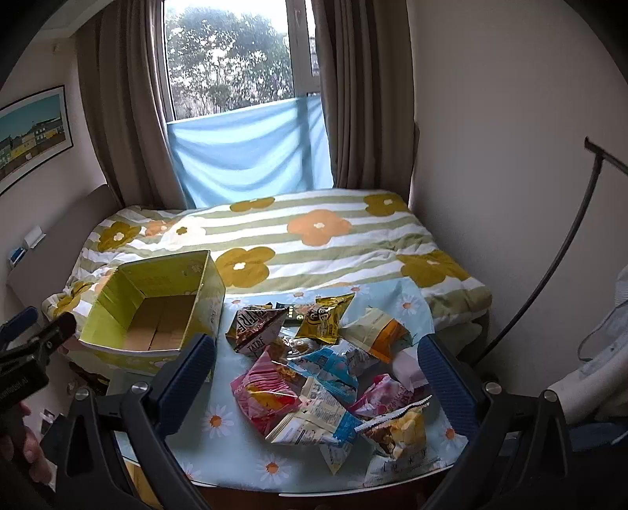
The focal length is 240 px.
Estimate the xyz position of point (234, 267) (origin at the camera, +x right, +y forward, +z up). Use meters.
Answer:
(-0.315, 0.924, 0.002)

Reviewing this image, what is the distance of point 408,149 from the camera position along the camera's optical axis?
1.300 m

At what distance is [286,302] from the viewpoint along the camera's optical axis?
535 millimetres

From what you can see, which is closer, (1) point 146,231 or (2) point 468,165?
(2) point 468,165

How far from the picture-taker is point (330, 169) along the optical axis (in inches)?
58.98

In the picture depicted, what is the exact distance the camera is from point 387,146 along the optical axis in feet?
4.379

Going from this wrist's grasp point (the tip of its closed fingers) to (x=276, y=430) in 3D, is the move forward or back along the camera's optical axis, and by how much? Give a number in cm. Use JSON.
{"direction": "forward", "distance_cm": 12.4}

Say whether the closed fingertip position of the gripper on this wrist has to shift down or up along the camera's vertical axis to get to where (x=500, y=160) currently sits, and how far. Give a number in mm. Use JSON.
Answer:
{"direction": "up", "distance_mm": 427}

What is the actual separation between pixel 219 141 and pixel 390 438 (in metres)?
1.678

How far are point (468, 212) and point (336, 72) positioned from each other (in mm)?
1049

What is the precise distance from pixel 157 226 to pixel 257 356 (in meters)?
1.242

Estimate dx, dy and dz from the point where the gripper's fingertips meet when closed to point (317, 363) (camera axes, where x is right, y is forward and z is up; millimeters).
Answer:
(4, 210, -105)

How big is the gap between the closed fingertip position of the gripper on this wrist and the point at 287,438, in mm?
210

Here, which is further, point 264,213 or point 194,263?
point 264,213

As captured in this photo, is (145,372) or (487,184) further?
(487,184)

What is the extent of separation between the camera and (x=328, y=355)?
13.38 inches

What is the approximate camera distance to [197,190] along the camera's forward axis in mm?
1512

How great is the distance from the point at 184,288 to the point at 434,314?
68.6cm

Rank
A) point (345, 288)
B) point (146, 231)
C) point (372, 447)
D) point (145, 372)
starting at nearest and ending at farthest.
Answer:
point (372, 447) → point (145, 372) → point (345, 288) → point (146, 231)

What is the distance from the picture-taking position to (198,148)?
133.5cm

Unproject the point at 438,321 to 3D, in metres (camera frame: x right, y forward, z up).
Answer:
(0.365, 0.624, -0.154)

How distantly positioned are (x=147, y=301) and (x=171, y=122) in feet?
4.448

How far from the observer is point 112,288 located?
0.446 m

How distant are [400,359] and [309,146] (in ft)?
4.755

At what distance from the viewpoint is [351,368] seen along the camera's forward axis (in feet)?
1.122

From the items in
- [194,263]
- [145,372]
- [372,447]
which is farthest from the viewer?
[194,263]

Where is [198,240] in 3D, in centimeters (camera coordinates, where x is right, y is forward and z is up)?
(-57.1, 108.7, 13.7)
